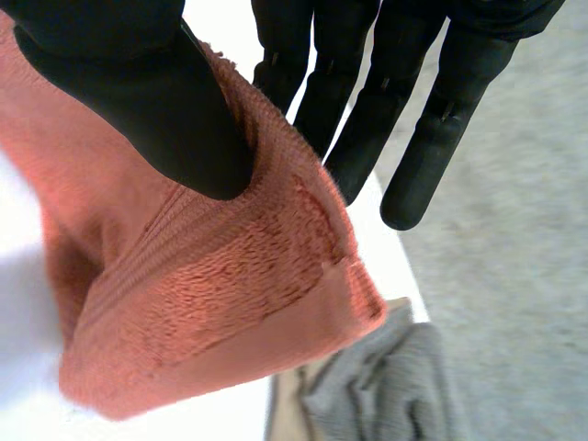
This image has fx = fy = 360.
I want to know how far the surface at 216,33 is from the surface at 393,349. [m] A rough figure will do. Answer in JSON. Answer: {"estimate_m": 0.45}
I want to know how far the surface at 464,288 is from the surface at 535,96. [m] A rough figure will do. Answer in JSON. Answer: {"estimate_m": 0.34}
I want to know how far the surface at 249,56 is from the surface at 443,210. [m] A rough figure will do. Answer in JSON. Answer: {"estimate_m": 0.42}
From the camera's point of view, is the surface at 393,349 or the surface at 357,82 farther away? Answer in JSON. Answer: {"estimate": "surface at 357,82"}
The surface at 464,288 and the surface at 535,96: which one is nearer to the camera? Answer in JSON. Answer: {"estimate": "surface at 535,96"}
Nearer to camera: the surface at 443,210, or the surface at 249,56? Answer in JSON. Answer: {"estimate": "surface at 249,56"}
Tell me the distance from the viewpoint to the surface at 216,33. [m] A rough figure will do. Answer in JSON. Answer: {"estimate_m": 0.47}
